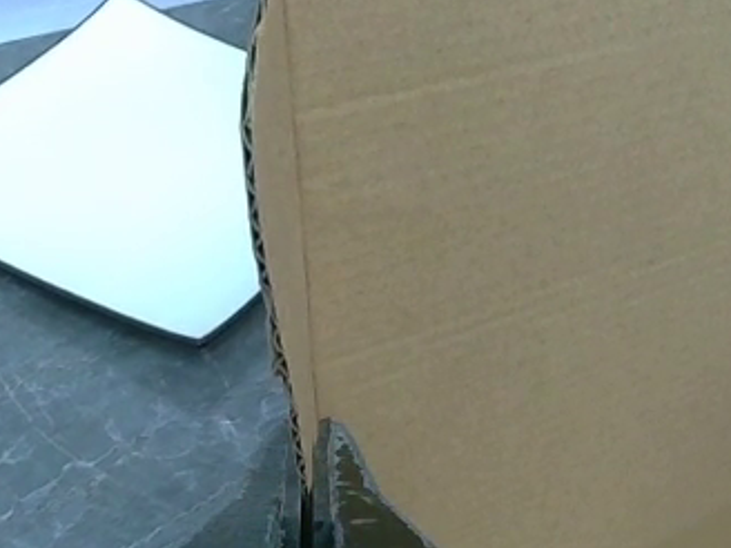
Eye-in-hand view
- Does the camera see pixel 257,417 from a shorter distance than pixel 707,413?
- No
- Check the photo: how much farther is pixel 689,386 than pixel 493,361?
- About 4.9cm
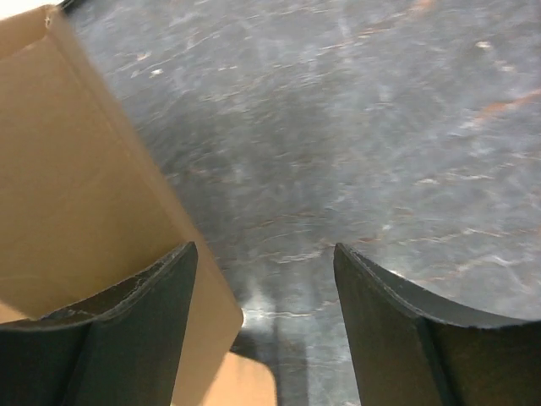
- Does the camera see pixel 202,108 from a shorter distance than pixel 401,373?
- No
- Check the photo: how much farther is pixel 277,104 than pixel 419,200?
- About 3.7cm
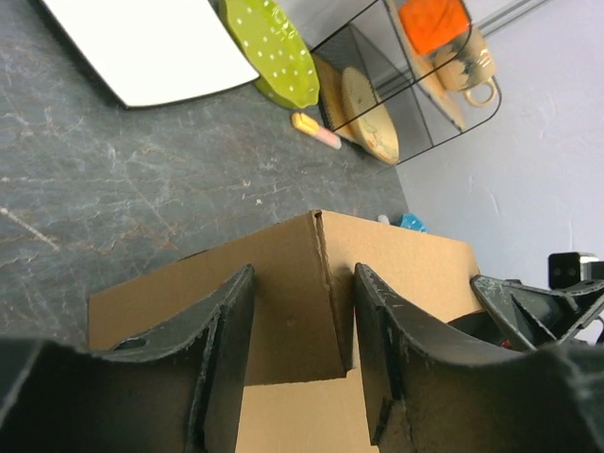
- Does the camera see pixel 360,173 from a shorter distance than pixel 378,435?
- No
- Check the photo: how much farther is pixel 438,226 than pixel 352,164?
- About 15.9cm
